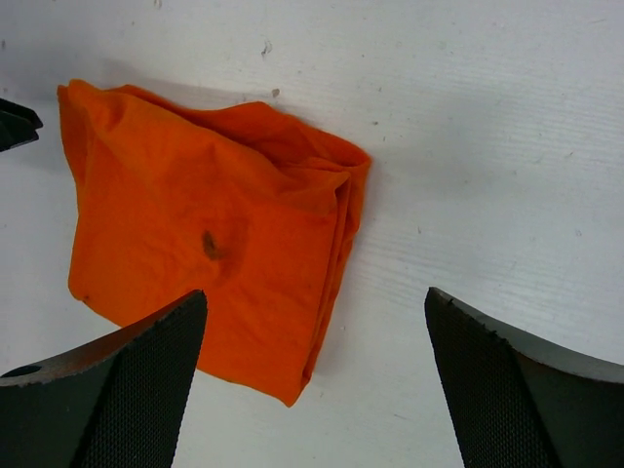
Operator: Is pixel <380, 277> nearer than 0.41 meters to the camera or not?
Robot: yes
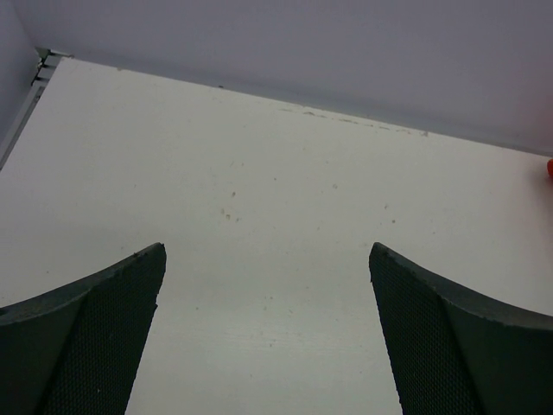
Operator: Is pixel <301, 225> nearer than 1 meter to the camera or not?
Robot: yes
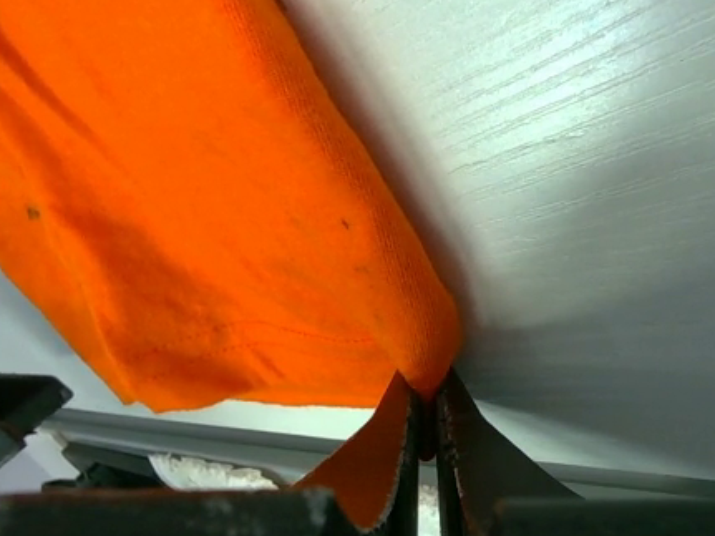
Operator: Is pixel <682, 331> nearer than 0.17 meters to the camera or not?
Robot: yes
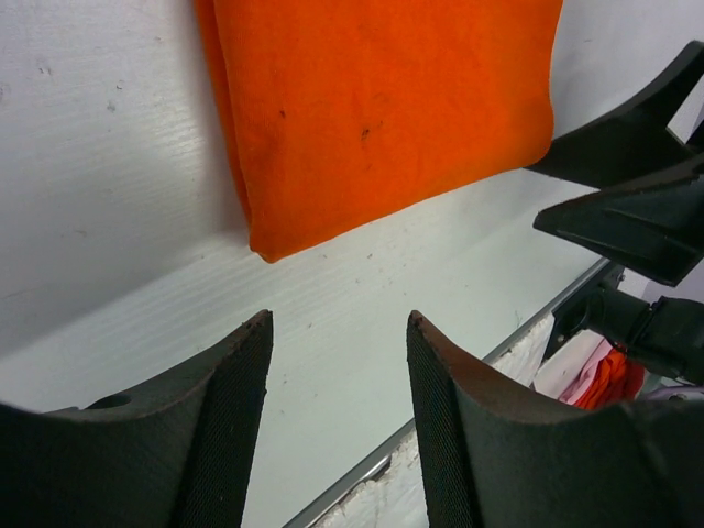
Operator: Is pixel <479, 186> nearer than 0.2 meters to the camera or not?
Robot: no
